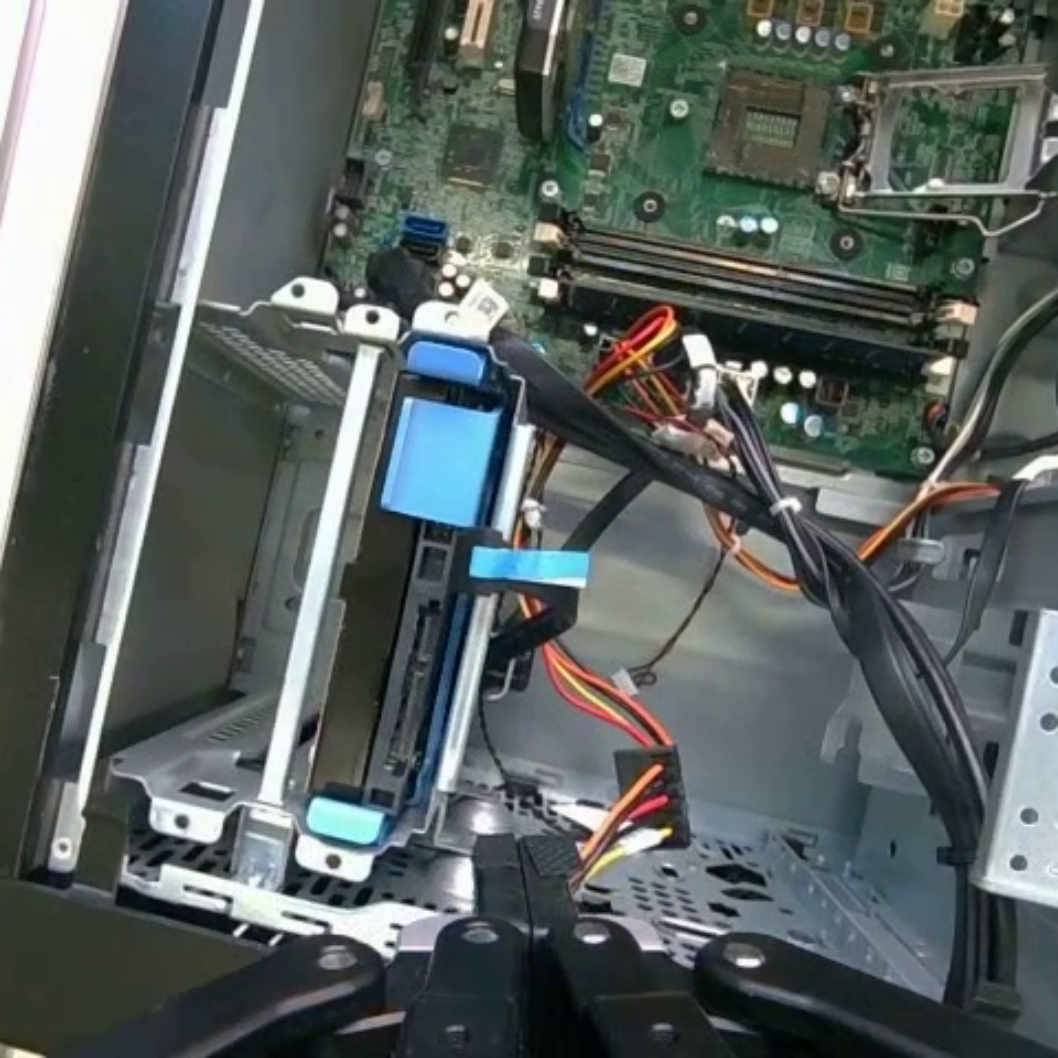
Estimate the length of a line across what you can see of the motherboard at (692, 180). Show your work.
Physical span ≈ 24.4 cm
Edges: (359, 101), (983, 250)
Apparent span = √((983 − 359)² + (250 − 101)²) = 642 px
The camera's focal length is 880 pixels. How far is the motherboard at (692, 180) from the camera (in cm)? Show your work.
Distance from the camera = focal length × physical span / apparent span = 880 × 24.4 / 642 = 33.4 cm
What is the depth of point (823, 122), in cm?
33.0
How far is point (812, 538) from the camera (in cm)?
27.1
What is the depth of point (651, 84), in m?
0.336
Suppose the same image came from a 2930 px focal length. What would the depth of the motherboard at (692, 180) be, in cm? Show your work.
Distance from the camera = focal length × physical span / apparent span = 2930 × 24.4 / 642 = 111.4 cm
